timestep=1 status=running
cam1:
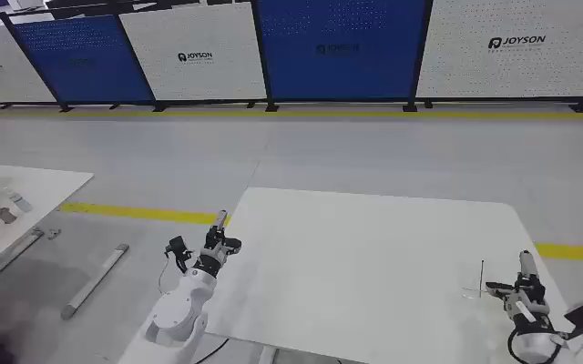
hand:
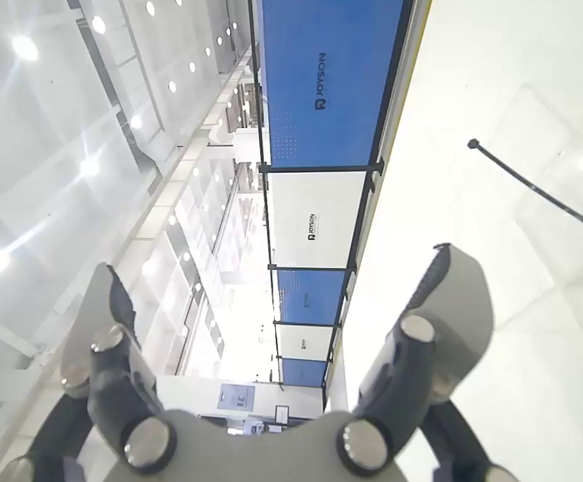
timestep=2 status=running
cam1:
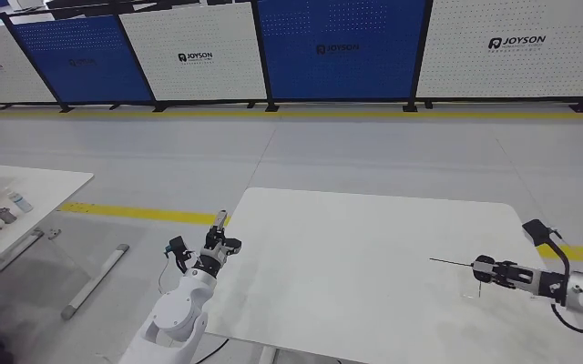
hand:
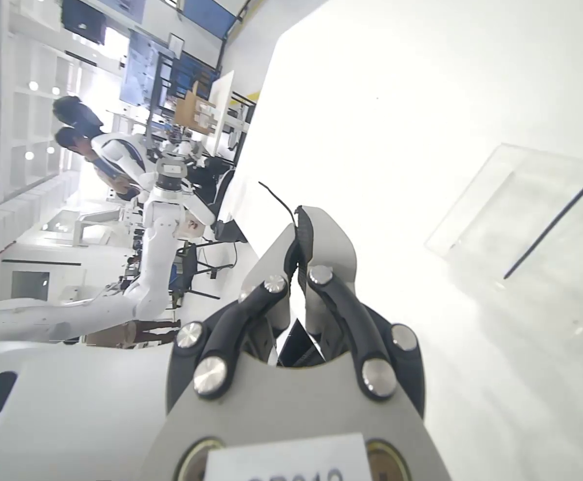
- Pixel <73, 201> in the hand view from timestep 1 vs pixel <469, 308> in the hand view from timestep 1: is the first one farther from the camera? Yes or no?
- yes
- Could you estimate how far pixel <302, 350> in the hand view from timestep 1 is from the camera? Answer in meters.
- 4.43 m
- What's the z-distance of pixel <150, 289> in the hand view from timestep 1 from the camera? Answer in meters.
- 4.09 m
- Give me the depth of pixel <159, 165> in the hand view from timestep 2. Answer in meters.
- 0.65 m
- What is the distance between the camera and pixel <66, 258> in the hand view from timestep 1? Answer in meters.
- 3.07 m
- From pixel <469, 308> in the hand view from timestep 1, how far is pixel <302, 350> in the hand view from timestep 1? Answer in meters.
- 4.68 m
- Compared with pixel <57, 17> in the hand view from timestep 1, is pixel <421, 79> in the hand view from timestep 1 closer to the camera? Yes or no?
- yes
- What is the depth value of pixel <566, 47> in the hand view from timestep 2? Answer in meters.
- 0.13 m
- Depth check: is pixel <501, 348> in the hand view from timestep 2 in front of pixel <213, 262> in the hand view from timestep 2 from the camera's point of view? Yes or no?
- yes
